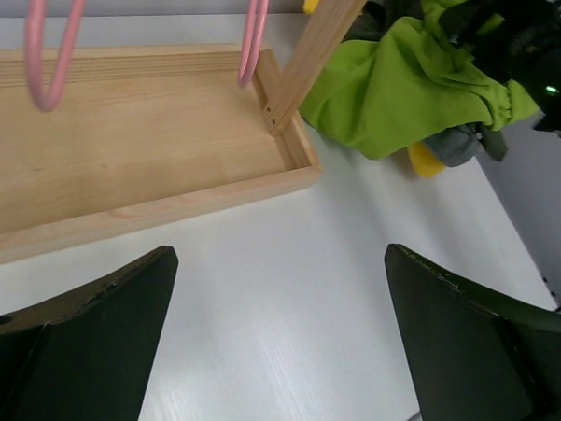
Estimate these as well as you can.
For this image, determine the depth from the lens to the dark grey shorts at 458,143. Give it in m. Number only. 0.580
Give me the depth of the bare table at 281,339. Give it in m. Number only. 0.478
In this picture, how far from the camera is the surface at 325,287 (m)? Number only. 0.529
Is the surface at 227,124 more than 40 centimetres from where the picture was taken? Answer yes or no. yes
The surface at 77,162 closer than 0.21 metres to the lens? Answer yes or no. no
